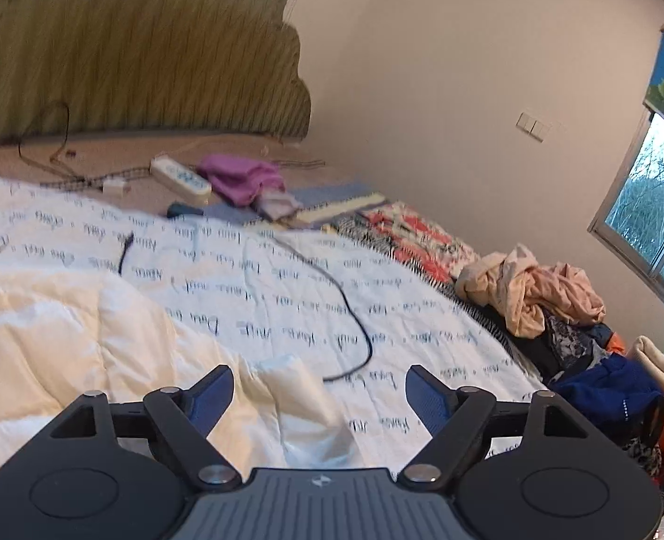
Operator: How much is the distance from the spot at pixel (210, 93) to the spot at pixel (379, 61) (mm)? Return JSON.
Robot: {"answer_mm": 1070}
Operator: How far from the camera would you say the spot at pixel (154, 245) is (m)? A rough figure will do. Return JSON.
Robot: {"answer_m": 0.45}
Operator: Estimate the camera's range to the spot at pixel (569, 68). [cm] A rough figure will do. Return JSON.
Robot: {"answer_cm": 135}
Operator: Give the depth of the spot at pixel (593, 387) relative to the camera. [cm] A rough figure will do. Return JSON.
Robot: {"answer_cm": 56}
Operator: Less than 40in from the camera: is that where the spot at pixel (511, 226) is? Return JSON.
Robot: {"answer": false}
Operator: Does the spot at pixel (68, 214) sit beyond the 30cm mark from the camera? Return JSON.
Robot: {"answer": true}
